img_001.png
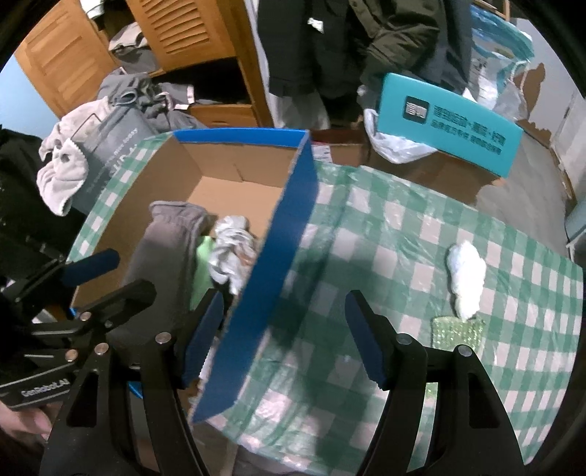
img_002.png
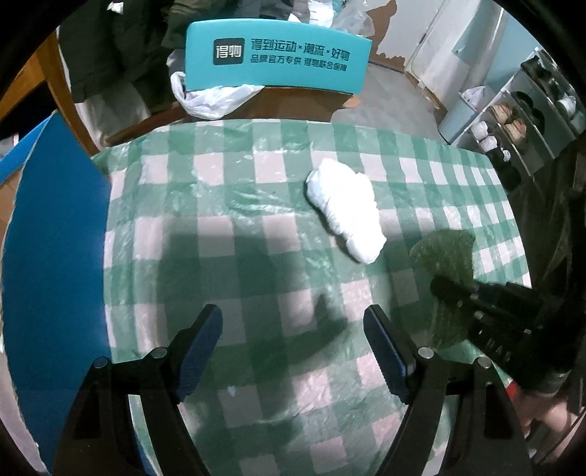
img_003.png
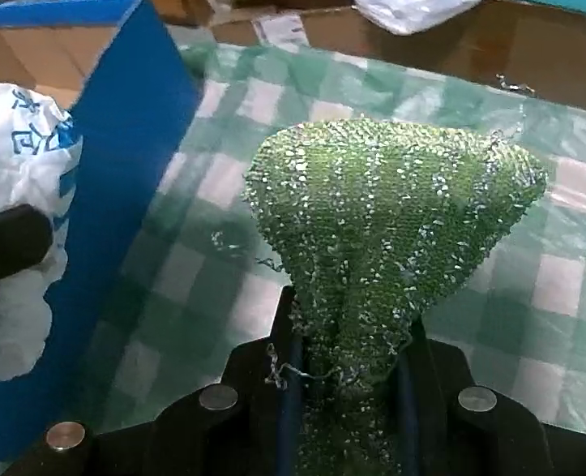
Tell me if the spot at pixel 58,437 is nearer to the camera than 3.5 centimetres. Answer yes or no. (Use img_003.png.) no
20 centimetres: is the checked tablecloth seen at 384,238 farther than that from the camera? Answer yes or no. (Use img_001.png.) yes
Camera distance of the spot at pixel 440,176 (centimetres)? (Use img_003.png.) about 9.8 centimetres
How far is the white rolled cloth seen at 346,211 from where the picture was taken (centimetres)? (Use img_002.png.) about 17.7 centimetres
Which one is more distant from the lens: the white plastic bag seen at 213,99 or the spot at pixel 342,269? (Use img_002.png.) the white plastic bag seen at 213,99
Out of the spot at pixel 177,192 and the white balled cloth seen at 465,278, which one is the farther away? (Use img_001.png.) the spot at pixel 177,192
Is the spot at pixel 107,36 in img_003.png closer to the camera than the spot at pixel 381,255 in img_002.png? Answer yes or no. no
